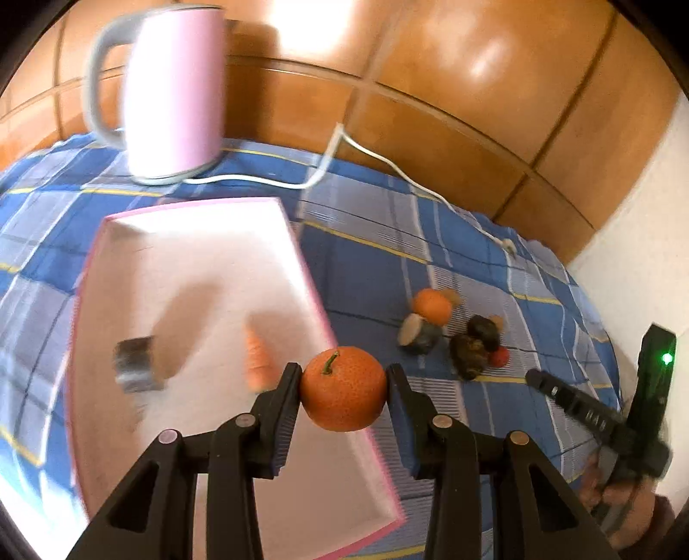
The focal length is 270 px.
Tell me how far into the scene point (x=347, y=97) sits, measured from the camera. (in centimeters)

Point (x=347, y=97) sits about 35.1 cm away.

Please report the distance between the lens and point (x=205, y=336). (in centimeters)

It's roughly 17.6 cm from the lens.

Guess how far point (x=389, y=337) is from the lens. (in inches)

9.4 in or so.

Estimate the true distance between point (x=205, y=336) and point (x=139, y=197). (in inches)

Looks like 8.8 in.

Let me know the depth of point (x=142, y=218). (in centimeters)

I'd say 19.7 cm.

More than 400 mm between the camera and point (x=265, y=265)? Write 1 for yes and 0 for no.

0

